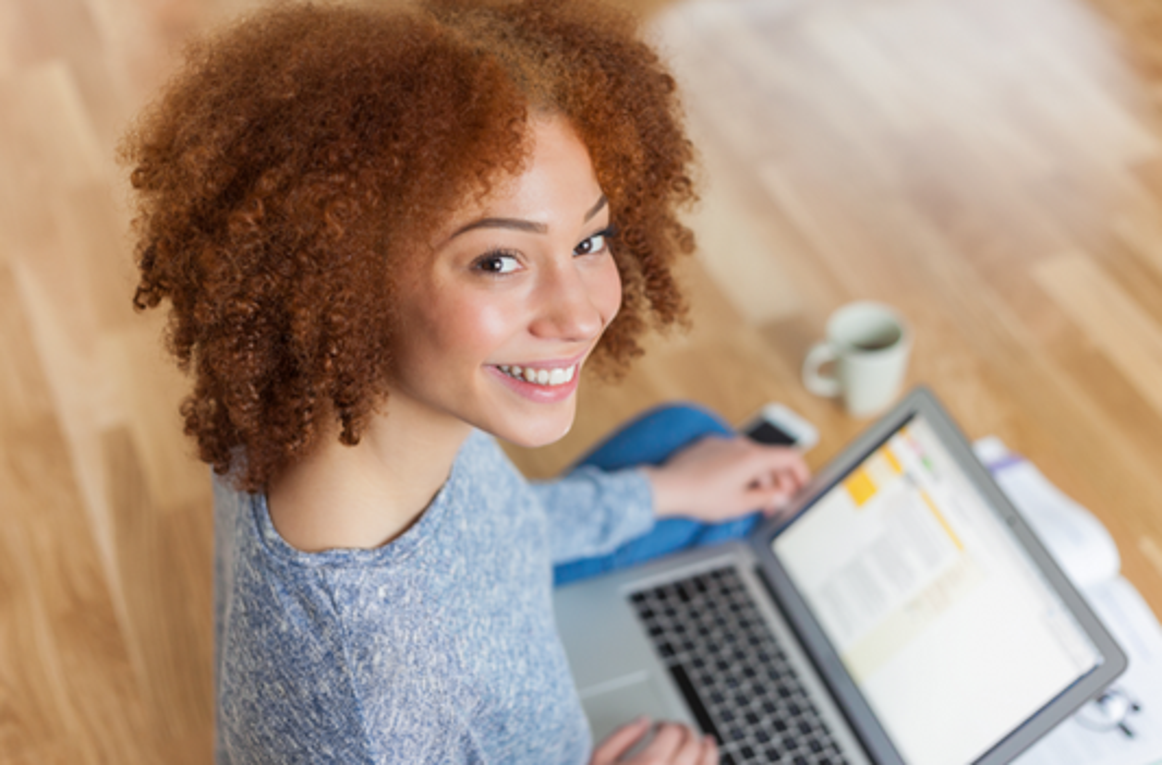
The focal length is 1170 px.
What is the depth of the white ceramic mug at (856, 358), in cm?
193.3
